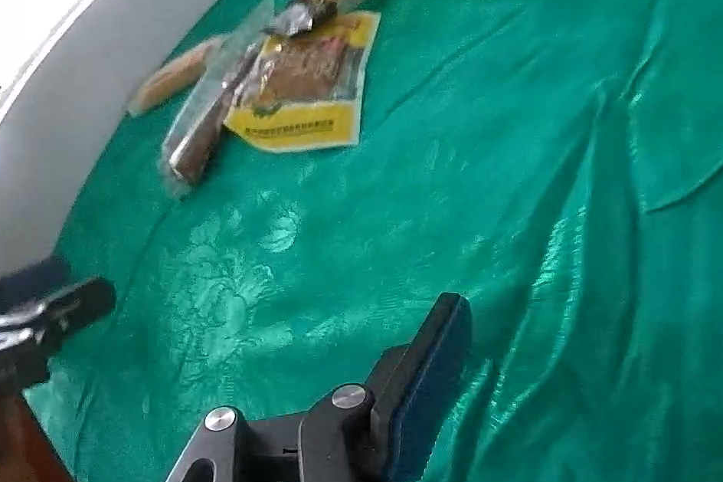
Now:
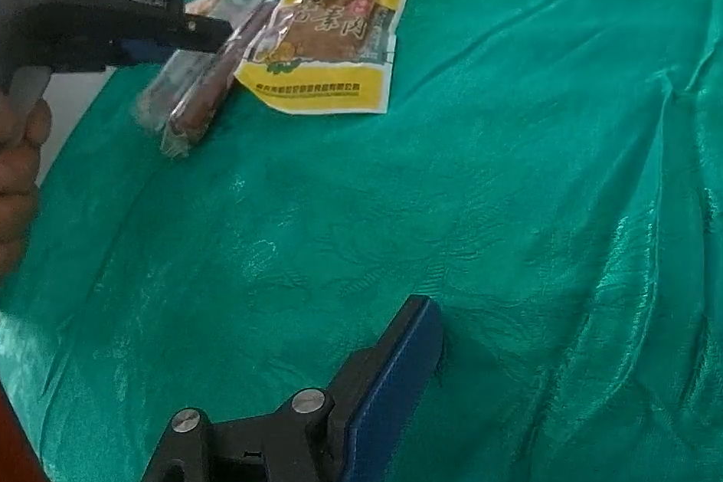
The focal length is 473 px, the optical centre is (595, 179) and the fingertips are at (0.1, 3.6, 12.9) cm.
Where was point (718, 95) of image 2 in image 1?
[650, 99]
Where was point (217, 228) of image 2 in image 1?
[220, 257]
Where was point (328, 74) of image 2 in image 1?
[305, 114]
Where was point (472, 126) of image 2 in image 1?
[429, 149]
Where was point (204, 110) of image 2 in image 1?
[200, 153]
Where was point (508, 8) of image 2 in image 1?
[465, 35]
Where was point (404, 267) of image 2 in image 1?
[371, 279]
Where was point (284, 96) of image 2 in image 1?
[269, 137]
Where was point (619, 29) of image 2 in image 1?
[562, 45]
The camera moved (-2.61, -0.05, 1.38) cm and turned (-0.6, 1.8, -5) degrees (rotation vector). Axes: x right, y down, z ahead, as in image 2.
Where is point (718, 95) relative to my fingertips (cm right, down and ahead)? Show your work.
In image 1: (650, 99)
Lens distortion: small
With the camera's turn undone = (650, 99) rotated by (0.6, -1.8, 5) degrees = (642, 99)
Parallax in x = 642 − 718 = -76 px
Pixels from centre = 642 − 595 = 47 px
Depth = (focal length × move right − pixels from centre × move ahead) / parallax = (473 × (-2.61) − 47 × 1.38) / (-76) = (-1234.53 − 64.86) / (-76) = -1299.39 / (-76) = 17.1 cm
Right of the camera ≈ 4.6 cm
Down from the camera ≈ -3.1 cm
From the fingertips = (right, down, depth) − fingertips = (4.6, -3.1, 17.1) − (0.1, 3.6, 12.9) = (4.5, -6.7, 4.2) cm
Between the fingers? no
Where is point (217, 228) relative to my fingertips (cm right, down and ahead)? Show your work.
In image 1: (220, 257)
Lens distortion: too large to triangulate
Depth by eye ≈ 13.5 cm
Right of the camera ≈ -14.2 cm
Down from the camera ≈ 1.8 cm
From the fingertips = (right, down, depth) − fingertips = (-14.2, 1.8, 13.5) − (0.1, 3.6, 12.9) = (-14.3, -1.8, 0.6) cm
Between the fingers? no
